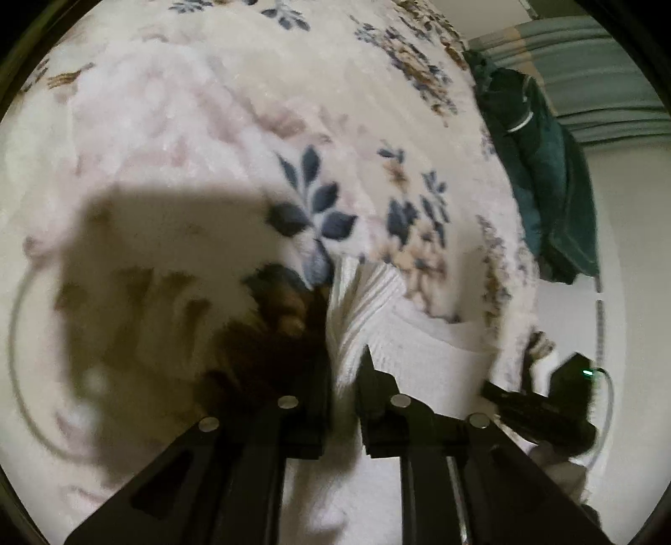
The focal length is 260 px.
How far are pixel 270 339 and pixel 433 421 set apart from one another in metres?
0.085

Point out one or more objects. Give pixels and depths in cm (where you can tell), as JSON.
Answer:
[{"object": "small white ribbed knit garment", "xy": [378, 310]}, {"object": "pale wall", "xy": [629, 252]}, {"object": "dark green cloth", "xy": [541, 168], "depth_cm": 49.0}, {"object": "floral blanket", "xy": [210, 126], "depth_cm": 10.3}]

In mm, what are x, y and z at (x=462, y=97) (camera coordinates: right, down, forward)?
(263, -389, 387)

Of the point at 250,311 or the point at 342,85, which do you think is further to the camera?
the point at 342,85

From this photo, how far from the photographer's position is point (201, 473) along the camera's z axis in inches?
1.70

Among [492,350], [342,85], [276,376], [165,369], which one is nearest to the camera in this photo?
[165,369]

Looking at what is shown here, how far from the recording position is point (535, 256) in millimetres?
748

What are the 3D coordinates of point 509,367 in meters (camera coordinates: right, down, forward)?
(0.396, 0.193, 0.472)

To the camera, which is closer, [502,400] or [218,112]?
[218,112]

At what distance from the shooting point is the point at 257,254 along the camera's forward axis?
0.121 meters

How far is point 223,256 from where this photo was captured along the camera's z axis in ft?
0.359

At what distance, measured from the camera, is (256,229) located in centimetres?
12.2

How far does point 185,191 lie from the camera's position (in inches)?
3.81

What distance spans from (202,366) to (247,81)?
0.162 m

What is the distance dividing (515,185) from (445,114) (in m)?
0.379

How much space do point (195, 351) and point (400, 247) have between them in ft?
0.544

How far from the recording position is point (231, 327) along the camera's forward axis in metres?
0.110

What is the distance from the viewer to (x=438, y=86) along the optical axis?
0.318m
